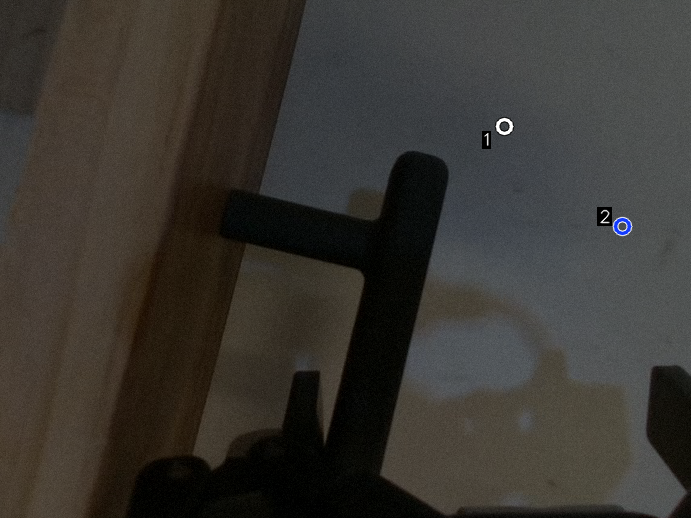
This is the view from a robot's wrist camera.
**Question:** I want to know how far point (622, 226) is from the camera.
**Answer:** 25.9 centimetres.

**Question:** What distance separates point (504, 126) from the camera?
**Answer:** 26.2 centimetres.

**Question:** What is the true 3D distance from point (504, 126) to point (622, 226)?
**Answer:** 5.5 centimetres.

